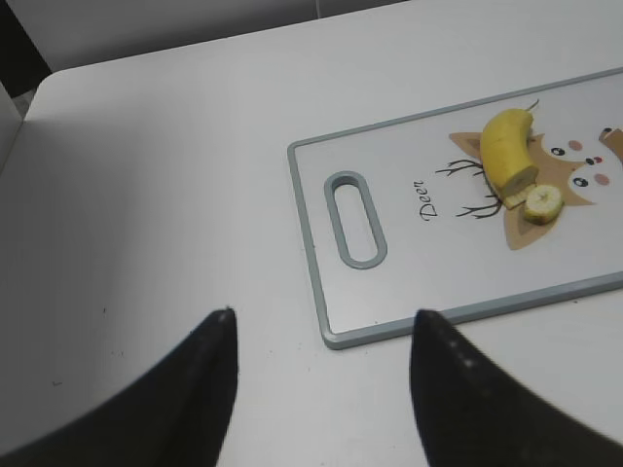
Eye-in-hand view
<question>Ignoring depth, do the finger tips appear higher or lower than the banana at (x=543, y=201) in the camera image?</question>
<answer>Lower.</answer>
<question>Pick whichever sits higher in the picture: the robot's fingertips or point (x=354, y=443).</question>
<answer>The robot's fingertips.</answer>
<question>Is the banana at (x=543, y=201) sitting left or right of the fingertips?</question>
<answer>Right.</answer>
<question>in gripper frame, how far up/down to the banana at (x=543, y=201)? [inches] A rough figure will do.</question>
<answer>2 inches down.</answer>
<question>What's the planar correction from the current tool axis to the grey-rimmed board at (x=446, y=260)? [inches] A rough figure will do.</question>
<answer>4 inches right, 3 inches down.</answer>
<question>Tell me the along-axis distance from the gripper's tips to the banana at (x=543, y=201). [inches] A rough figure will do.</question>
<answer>About 10 inches.</answer>
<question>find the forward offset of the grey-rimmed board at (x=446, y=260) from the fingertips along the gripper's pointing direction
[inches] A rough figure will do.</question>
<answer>About 9 inches.</answer>
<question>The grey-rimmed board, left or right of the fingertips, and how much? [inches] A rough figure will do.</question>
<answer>4 inches right.</answer>
